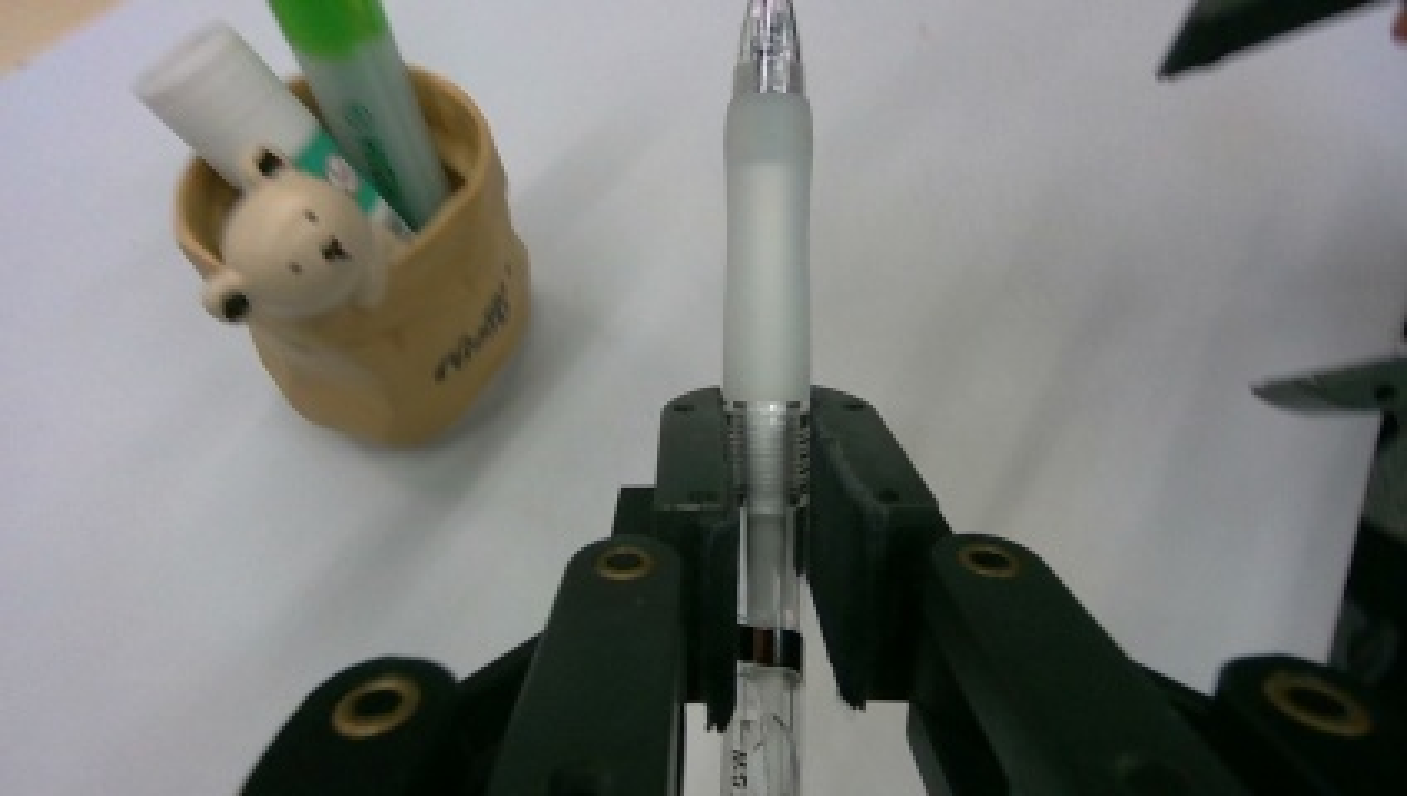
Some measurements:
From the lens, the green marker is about 17 centimeters away.
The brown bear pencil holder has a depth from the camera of 18 centimeters.
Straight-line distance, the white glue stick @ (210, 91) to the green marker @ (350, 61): 3 centimeters.
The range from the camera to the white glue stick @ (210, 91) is 15 centimeters.
